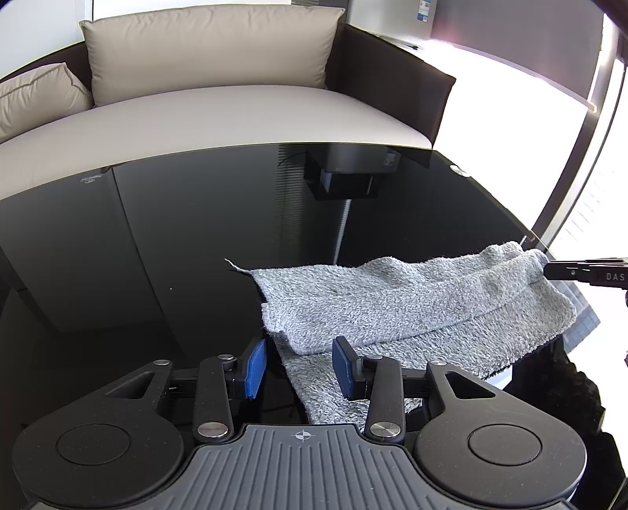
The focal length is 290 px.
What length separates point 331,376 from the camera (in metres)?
0.16

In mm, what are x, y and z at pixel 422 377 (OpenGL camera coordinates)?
(42, -36, -93)

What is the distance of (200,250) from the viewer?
0.790ft

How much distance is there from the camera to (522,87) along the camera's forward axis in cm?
73.6

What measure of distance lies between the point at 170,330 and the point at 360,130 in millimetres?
602

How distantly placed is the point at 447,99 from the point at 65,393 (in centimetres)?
88.4

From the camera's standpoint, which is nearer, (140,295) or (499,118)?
(140,295)

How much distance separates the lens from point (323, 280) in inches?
8.31

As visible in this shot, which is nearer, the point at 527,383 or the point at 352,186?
the point at 527,383

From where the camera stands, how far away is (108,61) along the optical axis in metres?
0.64

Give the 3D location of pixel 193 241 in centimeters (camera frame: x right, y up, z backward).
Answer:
(-9.7, 3.0, -24.8)

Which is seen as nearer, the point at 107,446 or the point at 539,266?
the point at 107,446

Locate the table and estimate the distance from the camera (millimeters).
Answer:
(196, 235), 254 millimeters

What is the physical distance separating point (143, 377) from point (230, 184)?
269 millimetres

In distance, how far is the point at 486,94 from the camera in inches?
35.96

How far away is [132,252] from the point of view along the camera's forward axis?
0.23 m

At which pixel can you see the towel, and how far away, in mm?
[393, 298], 194 mm

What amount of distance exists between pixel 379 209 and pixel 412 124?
612mm

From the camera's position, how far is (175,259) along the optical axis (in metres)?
0.23
